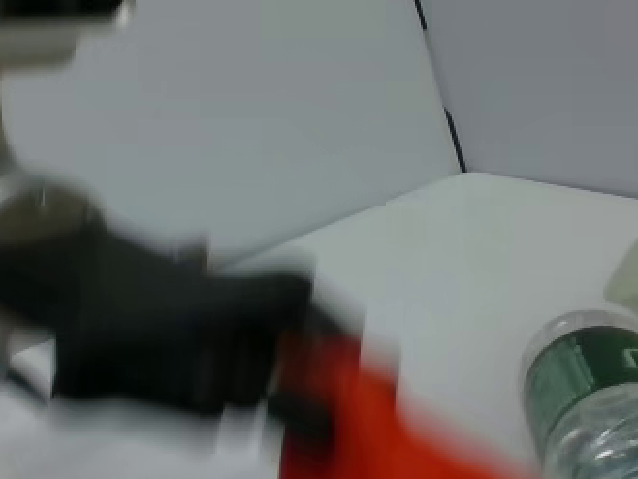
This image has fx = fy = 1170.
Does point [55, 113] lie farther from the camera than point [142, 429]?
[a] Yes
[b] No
[a]

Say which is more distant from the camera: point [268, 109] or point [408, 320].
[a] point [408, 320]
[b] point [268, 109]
[b]

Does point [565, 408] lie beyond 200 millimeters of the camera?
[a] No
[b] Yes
[b]

